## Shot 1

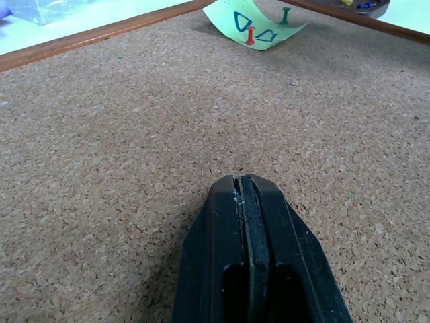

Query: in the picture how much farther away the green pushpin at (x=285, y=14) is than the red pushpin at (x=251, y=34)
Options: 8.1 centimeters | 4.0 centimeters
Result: 4.0 centimeters
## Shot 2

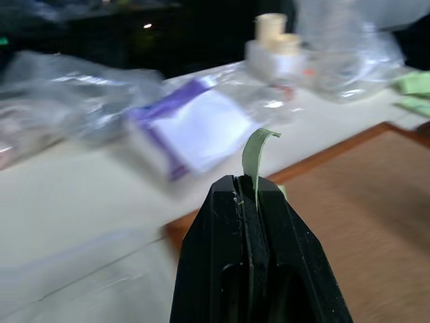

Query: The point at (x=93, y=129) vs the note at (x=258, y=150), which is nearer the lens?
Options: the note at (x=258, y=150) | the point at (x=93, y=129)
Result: the note at (x=258, y=150)
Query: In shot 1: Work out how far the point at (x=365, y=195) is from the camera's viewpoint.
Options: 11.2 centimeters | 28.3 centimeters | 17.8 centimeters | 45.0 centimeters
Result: 11.2 centimeters
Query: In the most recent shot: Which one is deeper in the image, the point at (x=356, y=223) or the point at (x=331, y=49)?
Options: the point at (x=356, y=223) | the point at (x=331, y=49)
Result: the point at (x=331, y=49)
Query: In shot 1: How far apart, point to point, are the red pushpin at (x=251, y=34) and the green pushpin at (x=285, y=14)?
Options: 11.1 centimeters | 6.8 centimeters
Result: 6.8 centimeters
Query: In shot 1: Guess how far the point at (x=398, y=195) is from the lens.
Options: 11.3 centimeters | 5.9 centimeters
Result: 11.3 centimeters
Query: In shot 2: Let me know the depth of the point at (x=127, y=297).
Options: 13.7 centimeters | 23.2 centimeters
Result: 23.2 centimeters
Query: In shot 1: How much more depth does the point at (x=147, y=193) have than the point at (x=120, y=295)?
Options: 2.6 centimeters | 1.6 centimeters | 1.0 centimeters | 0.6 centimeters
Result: 2.6 centimeters
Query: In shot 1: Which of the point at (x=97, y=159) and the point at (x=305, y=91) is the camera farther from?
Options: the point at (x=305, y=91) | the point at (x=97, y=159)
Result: the point at (x=305, y=91)
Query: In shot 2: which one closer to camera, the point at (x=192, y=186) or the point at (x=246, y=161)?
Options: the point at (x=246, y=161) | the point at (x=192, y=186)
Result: the point at (x=246, y=161)
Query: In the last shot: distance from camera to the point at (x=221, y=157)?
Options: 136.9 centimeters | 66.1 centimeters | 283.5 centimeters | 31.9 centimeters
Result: 31.9 centimeters
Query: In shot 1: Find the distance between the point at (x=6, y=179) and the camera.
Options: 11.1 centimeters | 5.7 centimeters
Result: 11.1 centimeters
